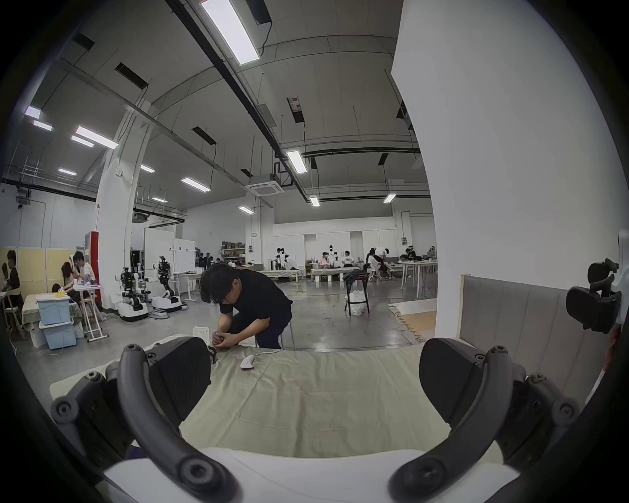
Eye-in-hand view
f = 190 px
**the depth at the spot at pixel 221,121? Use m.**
Roughly 4.333 m from the viewpoint.

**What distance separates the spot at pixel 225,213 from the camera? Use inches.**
The camera is 344.2 in from the spot at pixel 225,213.

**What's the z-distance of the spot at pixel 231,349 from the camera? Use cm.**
Somewhere near 96.3 cm.

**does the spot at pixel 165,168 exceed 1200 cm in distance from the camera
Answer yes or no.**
No.

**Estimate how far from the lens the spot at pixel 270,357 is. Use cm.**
89.4 cm, roughly.

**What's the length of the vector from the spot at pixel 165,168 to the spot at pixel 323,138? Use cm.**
It comes to 652.9 cm.

